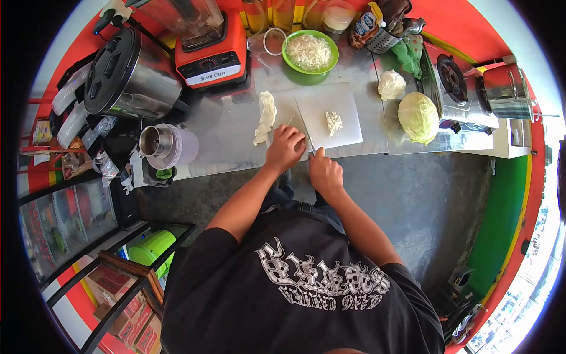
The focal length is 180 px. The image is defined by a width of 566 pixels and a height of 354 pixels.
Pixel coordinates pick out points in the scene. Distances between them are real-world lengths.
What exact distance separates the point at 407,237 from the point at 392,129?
1.461 meters

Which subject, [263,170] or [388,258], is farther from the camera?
[263,170]

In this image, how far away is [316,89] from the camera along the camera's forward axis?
51.4 centimetres

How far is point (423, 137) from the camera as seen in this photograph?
1.542 feet

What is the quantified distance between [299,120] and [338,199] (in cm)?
25.8

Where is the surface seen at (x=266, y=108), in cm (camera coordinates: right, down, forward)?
(-8.3, -21.5, 51.2)

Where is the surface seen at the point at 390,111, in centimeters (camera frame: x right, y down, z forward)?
(36.2, -25.6, 57.5)

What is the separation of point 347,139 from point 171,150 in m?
0.513

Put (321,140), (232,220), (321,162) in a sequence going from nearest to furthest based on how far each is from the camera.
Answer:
(232,220), (321,162), (321,140)

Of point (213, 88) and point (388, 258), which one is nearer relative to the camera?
point (388, 258)

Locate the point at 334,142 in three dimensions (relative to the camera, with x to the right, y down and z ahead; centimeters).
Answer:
(12.4, -11.4, 54.5)

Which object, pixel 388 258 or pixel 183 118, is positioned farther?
pixel 183 118

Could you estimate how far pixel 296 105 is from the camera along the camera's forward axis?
51.6 cm

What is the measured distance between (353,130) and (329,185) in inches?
8.68

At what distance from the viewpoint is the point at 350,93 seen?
1.731ft

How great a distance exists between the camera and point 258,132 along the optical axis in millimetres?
524

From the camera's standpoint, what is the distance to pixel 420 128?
454 millimetres

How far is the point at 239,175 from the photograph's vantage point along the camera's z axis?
1340 millimetres

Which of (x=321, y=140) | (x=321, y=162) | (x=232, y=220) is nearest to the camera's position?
(x=232, y=220)

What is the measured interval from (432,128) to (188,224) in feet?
5.896

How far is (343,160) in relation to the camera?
1378 millimetres

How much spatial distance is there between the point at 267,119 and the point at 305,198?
94.3cm

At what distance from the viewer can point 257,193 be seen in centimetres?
44.1
